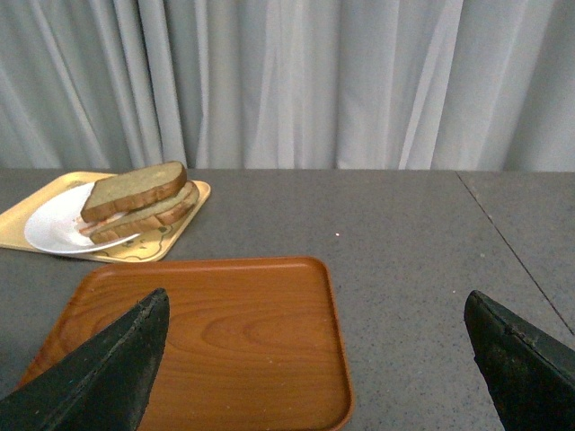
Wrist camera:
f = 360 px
Query: I want to know how far the point at (178, 46) is from the camera. Give it in mm. Number only.
Result: 605
Query: I want to know how far the point at (151, 301) is from the camera. Give it in mm. Number only.
Result: 90
Query: I want to know how far the point at (44, 38) is from the camera. Give it in mm. Number only.
Result: 597
